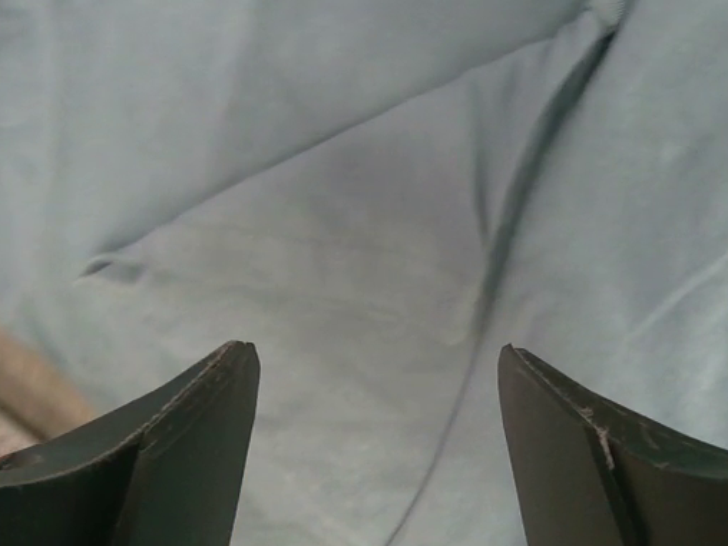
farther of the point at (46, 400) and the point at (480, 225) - the point at (46, 400)
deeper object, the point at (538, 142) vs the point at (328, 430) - the point at (328, 430)
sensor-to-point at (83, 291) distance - 28.3 centimetres
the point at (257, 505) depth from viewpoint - 28.4 centimetres
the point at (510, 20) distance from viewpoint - 16.6 centimetres
